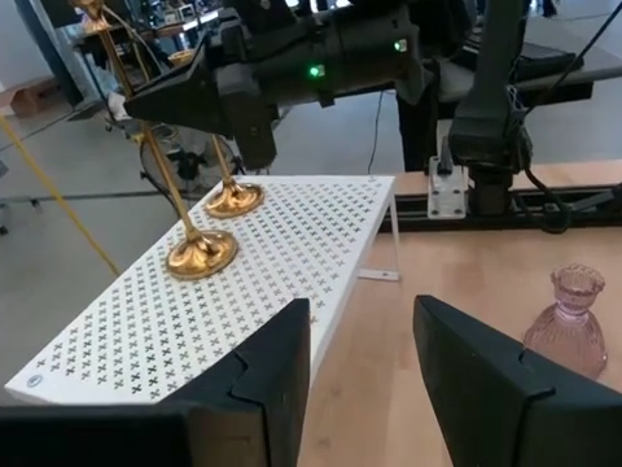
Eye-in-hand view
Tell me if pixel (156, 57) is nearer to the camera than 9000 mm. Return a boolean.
true
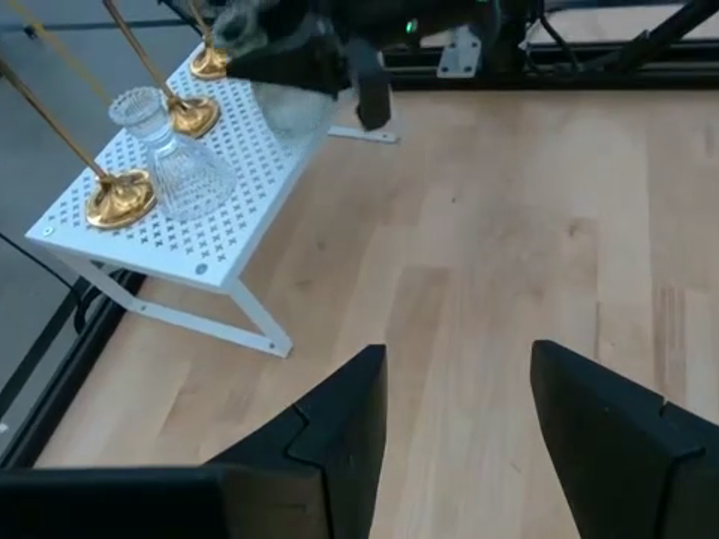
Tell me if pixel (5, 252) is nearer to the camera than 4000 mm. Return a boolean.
true
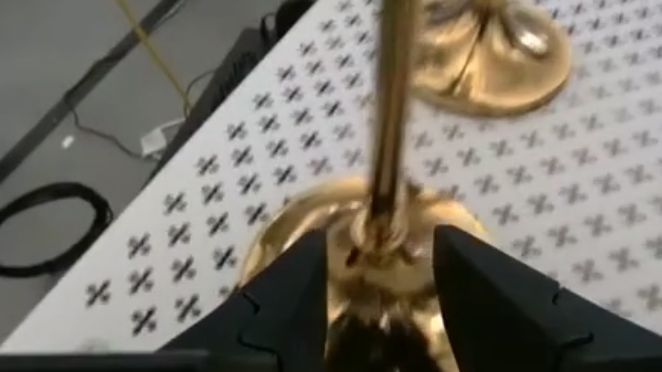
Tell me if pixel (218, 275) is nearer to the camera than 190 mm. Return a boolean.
true
